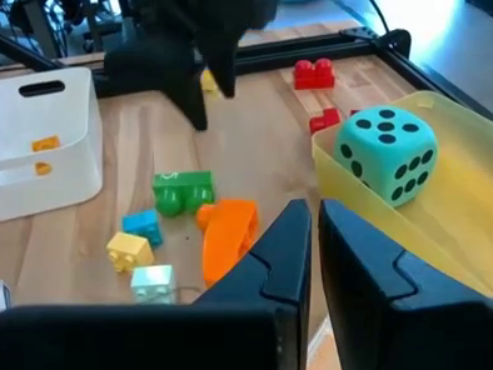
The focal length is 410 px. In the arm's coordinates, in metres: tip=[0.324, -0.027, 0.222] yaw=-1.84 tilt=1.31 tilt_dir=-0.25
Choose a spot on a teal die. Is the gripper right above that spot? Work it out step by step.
Teal die: pixel (387, 154)
Going straight down, the gripper lands: below the picture
Gap right in the picture ≈ 0.077 m
Gap up in the picture ≈ 0.234 m
Picture right, in the arm's axes = (cos(yaw), sin(yaw)) = (cos(-1.84), sin(-1.84)) = (-0.266, -0.964)
Picture up, in the arm's axes = (-sin(yaw), cos(yaw)) = (0.964, -0.266)
Move = gap right · picture right + gap up · picture up = 0.077 · (-0.266, -0.964) + 0.234 · (0.964, -0.266) = (0.205, -0.136) m
New position = tip + move = (0.324, -0.027) + (0.205, -0.136) = (0.529, -0.163) m
Distance to move = √(0.205² + (-0.136)²) = 0.246 m
Lined up (within 0.02 m)? 0.246 ≥ 0.02, so no
